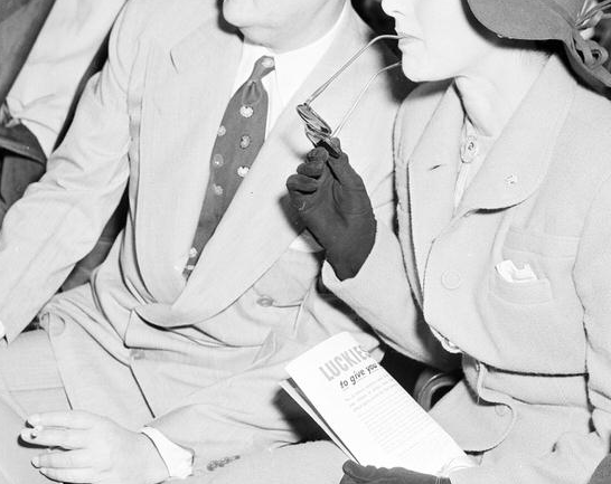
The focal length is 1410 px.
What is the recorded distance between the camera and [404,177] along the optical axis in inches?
108

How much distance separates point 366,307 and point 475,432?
0.34m

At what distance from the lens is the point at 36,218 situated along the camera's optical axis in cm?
300

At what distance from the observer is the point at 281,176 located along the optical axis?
285 cm

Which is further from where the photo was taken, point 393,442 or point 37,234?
point 37,234

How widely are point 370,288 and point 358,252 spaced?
10 centimetres

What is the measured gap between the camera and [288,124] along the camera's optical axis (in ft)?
9.47

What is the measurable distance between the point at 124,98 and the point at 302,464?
0.98m

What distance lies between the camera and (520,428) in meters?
2.57

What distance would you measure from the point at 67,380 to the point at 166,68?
70 centimetres

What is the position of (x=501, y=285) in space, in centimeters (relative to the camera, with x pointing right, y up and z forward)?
(34, -8, 250)

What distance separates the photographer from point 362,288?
2.78 metres

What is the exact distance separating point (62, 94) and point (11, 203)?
33 cm

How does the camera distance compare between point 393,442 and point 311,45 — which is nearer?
point 393,442

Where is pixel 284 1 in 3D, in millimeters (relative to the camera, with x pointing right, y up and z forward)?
(-42, 489, 2865)

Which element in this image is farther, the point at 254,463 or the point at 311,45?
the point at 311,45

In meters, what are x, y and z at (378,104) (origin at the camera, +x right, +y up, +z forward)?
(0.15, 0.29, 2.94)

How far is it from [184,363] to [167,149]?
45 cm

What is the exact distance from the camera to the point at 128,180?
3106mm

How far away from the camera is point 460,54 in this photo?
251 cm

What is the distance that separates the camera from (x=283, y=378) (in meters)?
2.75
